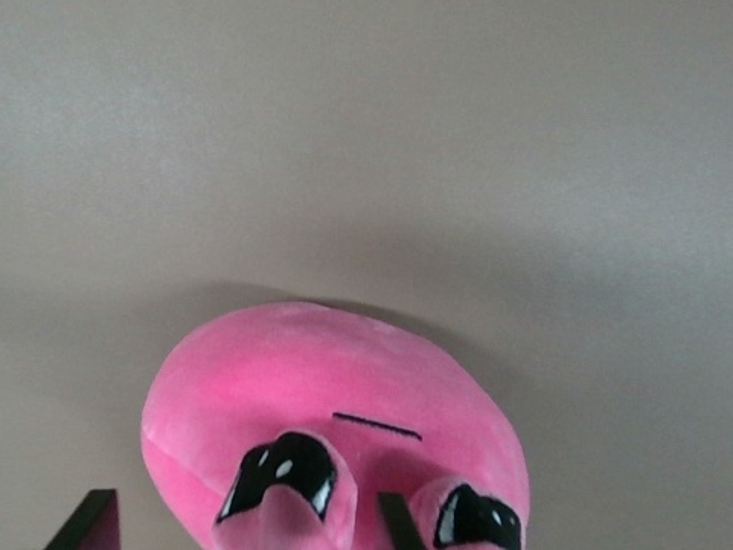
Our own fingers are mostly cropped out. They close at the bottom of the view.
Wrist image vertical direction from the gripper's centerline for the pink toy at (310, 401): up
the pink toy at (310, 401) distance along gripper axis (mm): 65
the pink toy at (310, 401) sideways correction (mm): 21 to the right
